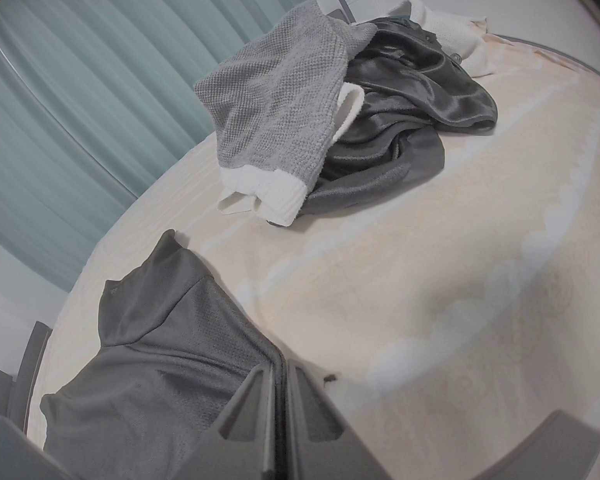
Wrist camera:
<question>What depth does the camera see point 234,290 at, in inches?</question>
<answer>5.1 inches</answer>
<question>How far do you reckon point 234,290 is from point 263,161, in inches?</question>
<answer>3.9 inches</answer>
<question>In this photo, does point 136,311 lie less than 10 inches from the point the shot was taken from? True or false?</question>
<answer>true</answer>
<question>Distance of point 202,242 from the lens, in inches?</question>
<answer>7.6 inches</answer>
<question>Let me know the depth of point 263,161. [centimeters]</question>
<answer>15.0 centimeters</answer>
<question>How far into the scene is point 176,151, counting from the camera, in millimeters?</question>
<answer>1106 millimeters</answer>
